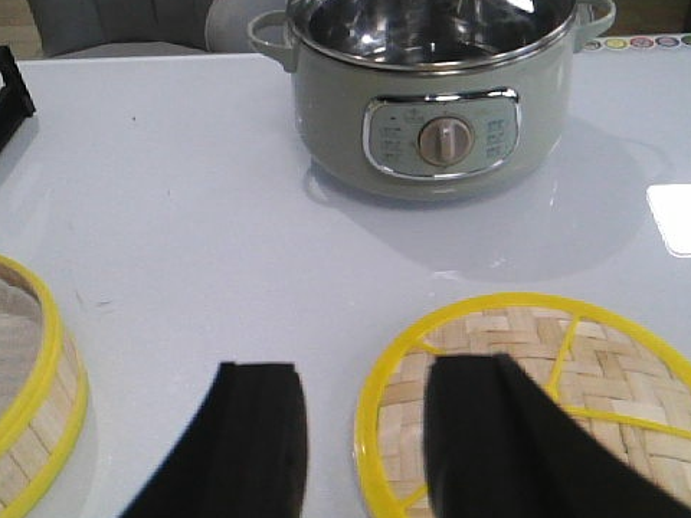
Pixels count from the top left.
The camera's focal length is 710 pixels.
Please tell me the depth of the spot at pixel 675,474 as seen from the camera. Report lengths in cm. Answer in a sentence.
Seen from the camera, the spot at pixel 675,474 lies at a depth of 39.5 centimeters.

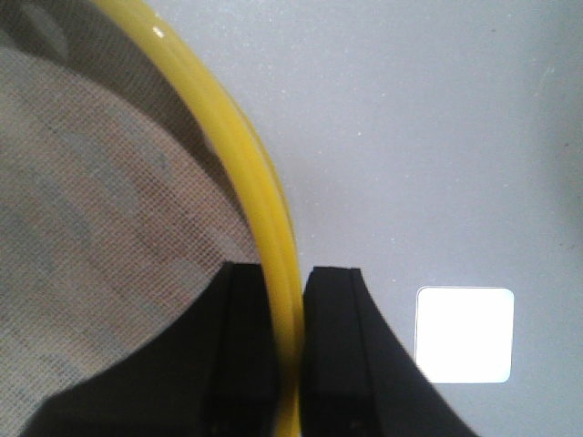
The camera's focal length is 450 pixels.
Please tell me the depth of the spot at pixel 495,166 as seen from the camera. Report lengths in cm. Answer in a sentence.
Seen from the camera, the spot at pixel 495,166 lies at a depth of 17.3 centimeters.

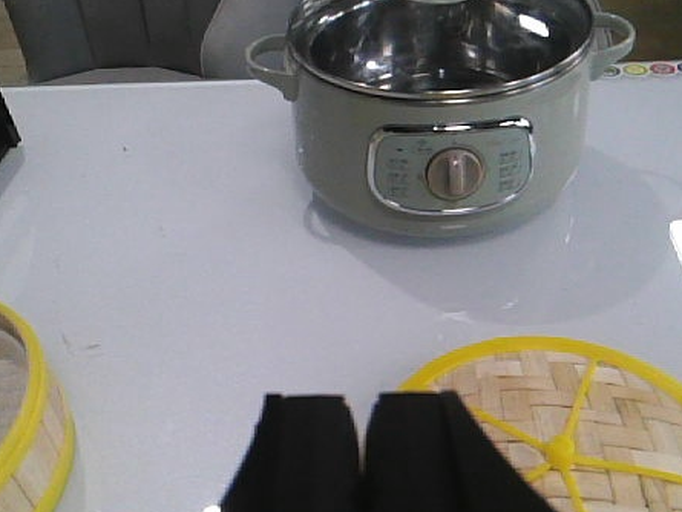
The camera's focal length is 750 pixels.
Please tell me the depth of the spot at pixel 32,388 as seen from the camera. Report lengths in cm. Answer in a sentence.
Seen from the camera, the spot at pixel 32,388 lies at a depth of 43.6 centimeters.

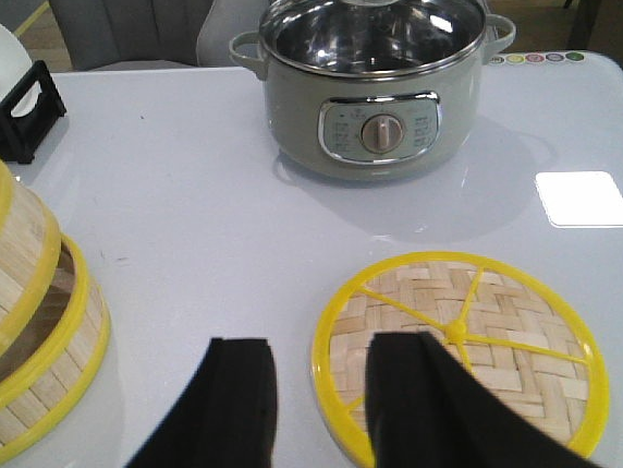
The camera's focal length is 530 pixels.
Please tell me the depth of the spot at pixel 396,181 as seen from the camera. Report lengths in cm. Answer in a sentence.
Seen from the camera, the spot at pixel 396,181 lies at a depth of 60.2 centimeters.

